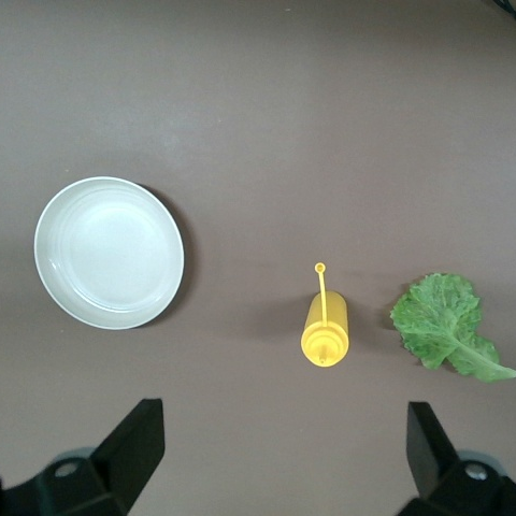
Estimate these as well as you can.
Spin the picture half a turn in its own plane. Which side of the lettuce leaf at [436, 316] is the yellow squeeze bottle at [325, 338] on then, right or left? Right
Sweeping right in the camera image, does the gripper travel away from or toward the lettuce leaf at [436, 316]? Toward
